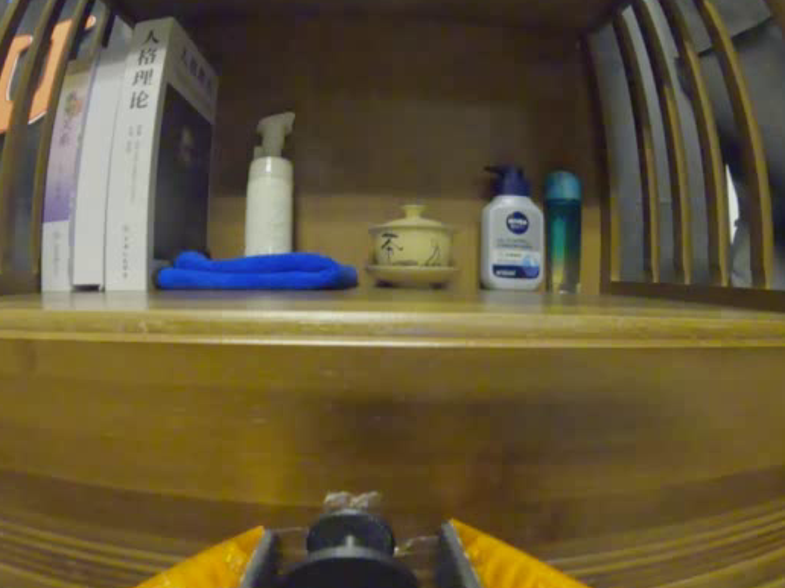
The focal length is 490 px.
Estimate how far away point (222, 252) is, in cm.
48.8
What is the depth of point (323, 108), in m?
0.46
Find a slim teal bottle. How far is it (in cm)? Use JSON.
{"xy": [563, 228], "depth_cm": 45.9}
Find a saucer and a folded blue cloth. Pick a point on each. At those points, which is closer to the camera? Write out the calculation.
Saucer: pixel (414, 277), depth ≈ 41.6 cm
Folded blue cloth: pixel (256, 271), depth ≈ 35.0 cm
Compare the depths: 35.0 < 41.6
Answer: folded blue cloth
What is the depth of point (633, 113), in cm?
36.4
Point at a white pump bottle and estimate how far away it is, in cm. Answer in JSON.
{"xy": [270, 192], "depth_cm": 42.9}
